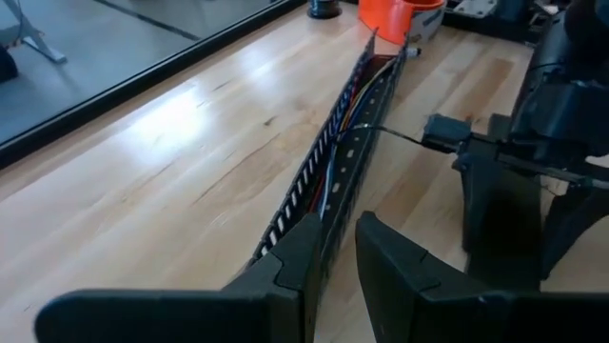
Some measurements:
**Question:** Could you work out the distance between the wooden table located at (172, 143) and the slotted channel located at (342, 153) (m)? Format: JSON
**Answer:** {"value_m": 0.206}

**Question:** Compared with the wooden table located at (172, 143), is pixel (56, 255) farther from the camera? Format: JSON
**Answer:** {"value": false}

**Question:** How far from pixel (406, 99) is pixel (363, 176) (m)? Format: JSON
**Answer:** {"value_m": 0.149}

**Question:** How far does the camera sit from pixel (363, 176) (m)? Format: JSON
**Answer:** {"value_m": 0.313}

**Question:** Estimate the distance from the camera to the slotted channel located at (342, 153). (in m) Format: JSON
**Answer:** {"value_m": 0.317}

